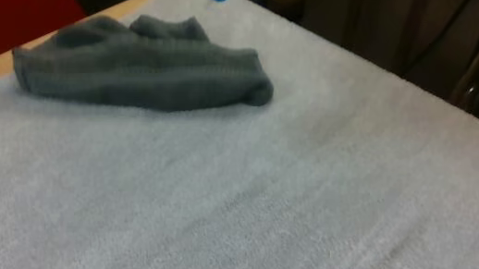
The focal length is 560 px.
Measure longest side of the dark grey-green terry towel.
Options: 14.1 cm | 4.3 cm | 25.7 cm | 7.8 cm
25.7 cm

